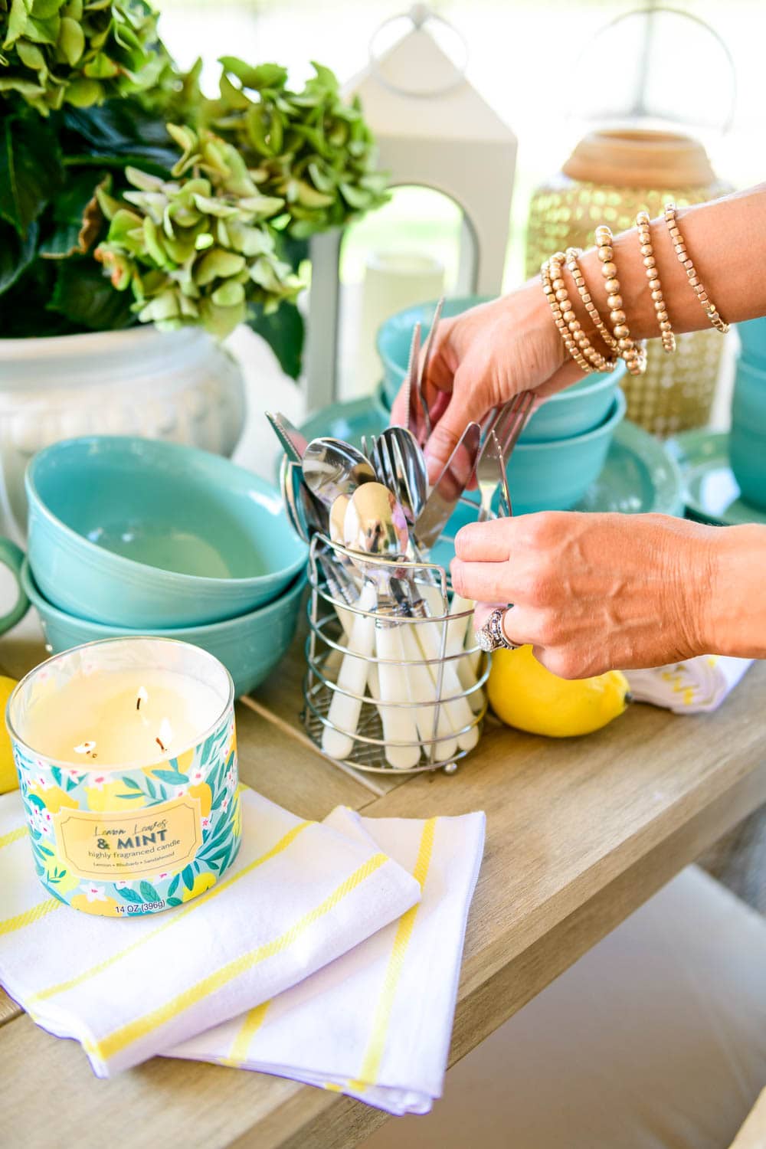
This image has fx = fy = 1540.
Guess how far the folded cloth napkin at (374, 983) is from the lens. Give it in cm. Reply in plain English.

The depth is 71.2cm.

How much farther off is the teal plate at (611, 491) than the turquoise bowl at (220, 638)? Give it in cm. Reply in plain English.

That's about 23.9cm.

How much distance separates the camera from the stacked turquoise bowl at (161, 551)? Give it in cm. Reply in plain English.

I'd say 93.6cm.

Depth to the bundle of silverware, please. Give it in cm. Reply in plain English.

Around 81.4cm.

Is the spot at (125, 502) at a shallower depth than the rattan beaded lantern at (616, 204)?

yes

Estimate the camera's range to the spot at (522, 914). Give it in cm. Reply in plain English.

That's 75.9cm.

